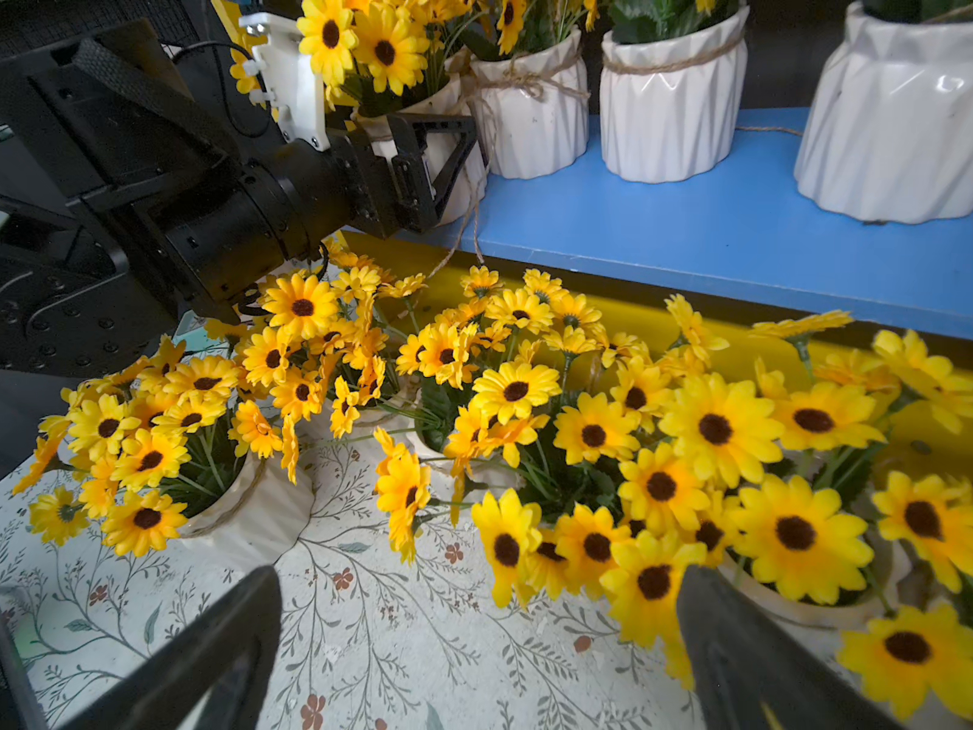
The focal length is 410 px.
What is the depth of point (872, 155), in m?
0.203
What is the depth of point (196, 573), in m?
0.346
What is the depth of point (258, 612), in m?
0.085
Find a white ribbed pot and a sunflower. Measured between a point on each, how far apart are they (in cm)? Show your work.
White ribbed pot: pixel (927, 100), depth ≈ 18.0 cm
Sunflower: pixel (806, 545), depth ≈ 14.7 cm
Offset across the image ≈ 18.7 cm
Depth offset = 18.0 − 14.7 = 3.3 cm
Distance = √(offset across the image² + depth offset²) = √(18.7² + 3.3²) = 19.0 cm
